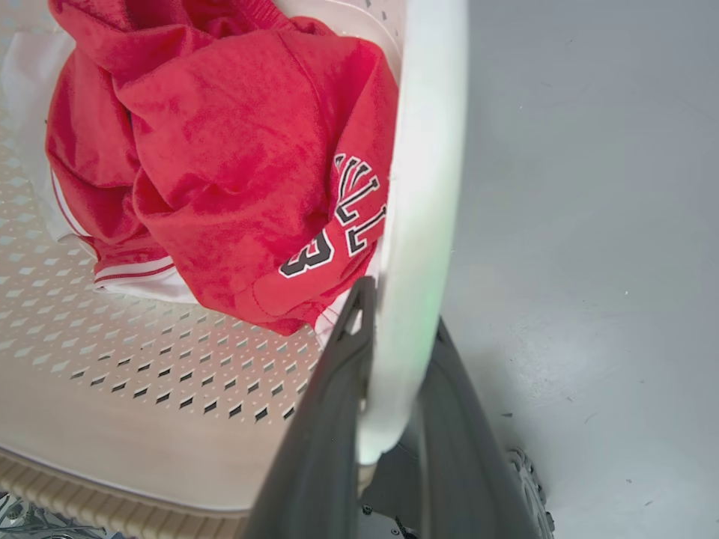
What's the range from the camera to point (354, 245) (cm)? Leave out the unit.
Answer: 18.9
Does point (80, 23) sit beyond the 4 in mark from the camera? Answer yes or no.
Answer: yes
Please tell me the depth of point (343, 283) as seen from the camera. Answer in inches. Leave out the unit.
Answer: 7.8
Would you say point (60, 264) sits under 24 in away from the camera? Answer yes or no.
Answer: yes
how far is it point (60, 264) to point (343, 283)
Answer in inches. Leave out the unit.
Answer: 8.3
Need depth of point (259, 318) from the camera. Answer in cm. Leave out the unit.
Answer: 23.0
